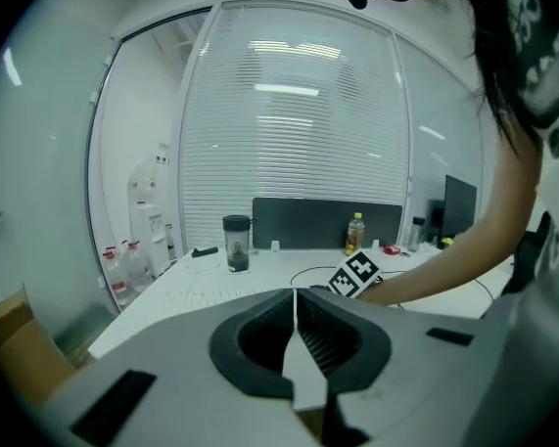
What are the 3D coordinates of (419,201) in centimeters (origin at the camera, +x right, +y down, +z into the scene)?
(89.0, -13.2, 70.3)

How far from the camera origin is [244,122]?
59.8 centimetres

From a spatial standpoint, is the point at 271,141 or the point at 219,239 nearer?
the point at 271,141

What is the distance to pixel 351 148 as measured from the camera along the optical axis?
0.64 m

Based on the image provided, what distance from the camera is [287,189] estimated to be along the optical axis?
0.68 meters

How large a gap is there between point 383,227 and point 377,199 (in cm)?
16.1

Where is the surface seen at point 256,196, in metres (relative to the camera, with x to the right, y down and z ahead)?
(-0.110, -0.127, 0.677)

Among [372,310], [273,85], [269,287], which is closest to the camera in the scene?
[372,310]

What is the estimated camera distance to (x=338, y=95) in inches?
22.46

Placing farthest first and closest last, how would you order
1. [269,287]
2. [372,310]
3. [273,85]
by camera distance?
[273,85], [269,287], [372,310]

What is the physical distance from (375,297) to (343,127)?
0.75 m

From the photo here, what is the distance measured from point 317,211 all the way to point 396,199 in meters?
0.52

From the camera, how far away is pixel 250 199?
679 millimetres

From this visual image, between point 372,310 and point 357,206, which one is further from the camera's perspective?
point 357,206

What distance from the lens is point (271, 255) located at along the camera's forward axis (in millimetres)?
665

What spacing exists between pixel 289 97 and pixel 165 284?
92.1 cm

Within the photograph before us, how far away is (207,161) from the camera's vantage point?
0.63m

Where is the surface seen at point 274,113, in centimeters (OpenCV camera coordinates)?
(-3.1, -51.7, 59.4)

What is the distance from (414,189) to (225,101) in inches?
46.23

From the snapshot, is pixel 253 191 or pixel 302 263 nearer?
pixel 302 263

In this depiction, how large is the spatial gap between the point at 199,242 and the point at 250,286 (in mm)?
428

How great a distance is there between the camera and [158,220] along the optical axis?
60.34 inches

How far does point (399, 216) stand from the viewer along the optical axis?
2.262 feet
